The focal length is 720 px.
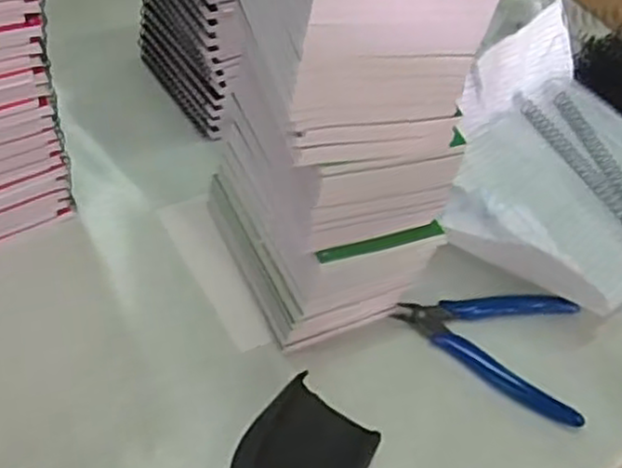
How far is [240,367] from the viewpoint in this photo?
0.453 meters

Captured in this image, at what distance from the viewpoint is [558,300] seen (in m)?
0.502

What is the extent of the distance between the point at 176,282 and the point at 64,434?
12.0 cm

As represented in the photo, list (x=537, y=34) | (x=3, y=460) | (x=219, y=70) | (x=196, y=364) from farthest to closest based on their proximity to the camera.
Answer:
(x=537, y=34) > (x=219, y=70) > (x=196, y=364) > (x=3, y=460)

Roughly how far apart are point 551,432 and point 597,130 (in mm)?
283

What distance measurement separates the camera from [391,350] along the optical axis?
0.468 metres

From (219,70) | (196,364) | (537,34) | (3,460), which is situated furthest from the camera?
(537,34)

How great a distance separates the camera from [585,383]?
1.571 feet

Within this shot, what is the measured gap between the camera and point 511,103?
638 millimetres

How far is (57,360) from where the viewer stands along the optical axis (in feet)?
1.456

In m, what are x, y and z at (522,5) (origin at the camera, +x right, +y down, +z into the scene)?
(0.197, -0.215, 0.674)

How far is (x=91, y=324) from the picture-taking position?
0.463 m

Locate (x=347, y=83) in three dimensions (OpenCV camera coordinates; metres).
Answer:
(0.016, -0.067, 0.318)

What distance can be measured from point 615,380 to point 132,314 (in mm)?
315

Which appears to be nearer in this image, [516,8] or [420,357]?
[420,357]

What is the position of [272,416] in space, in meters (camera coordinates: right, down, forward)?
(-0.022, 0.102, 0.418)

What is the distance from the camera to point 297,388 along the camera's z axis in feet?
1.418

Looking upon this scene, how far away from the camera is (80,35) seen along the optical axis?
2.081ft

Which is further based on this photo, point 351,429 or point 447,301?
point 447,301

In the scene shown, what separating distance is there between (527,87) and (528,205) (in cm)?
14.8

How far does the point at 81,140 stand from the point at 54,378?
0.663ft

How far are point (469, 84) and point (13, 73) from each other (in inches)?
14.09

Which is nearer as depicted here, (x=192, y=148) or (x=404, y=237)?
(x=404, y=237)
